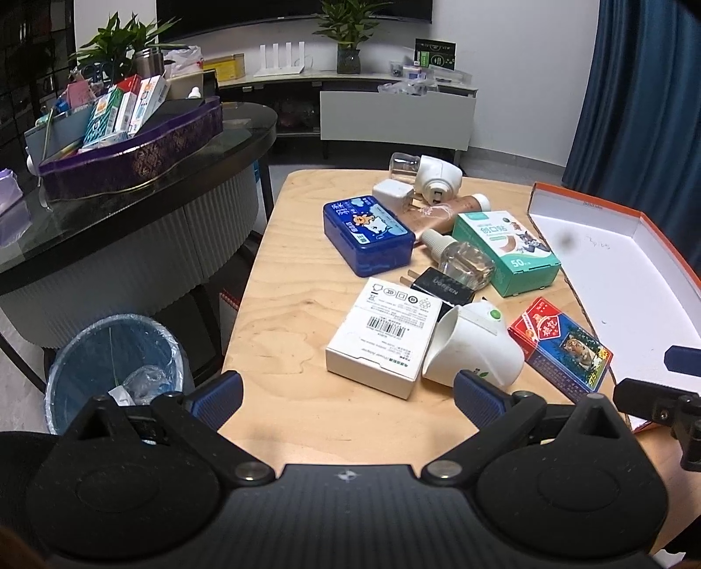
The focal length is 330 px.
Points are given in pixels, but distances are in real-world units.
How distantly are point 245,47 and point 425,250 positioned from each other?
1624mm

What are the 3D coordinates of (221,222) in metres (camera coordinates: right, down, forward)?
(-0.208, -0.127, 0.489)

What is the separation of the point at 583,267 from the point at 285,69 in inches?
59.60

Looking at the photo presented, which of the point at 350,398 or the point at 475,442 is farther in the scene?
the point at 350,398

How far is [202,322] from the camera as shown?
582mm

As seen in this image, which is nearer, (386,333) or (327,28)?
(386,333)

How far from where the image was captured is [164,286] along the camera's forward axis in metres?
0.426

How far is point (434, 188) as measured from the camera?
1.177ft

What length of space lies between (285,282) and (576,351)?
24.8 cm

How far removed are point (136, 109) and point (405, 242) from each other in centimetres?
50.6

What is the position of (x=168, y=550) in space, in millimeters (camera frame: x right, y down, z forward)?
(-29, 40, 35)

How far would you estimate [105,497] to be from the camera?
0.132 ft

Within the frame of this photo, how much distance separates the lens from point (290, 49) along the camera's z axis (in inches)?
47.36

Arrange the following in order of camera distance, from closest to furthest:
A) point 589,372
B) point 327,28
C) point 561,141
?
point 589,372 < point 327,28 < point 561,141

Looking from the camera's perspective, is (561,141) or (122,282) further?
(561,141)

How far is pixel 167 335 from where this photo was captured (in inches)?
14.56

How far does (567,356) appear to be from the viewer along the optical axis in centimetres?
20.2

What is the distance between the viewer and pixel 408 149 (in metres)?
1.563

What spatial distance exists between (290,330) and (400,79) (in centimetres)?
126.7

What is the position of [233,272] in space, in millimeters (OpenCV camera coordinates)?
(-251, -61, 674)

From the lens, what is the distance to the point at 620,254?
336 millimetres

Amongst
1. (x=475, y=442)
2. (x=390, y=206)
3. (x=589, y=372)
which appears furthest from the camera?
(x=390, y=206)

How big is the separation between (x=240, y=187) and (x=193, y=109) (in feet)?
0.583
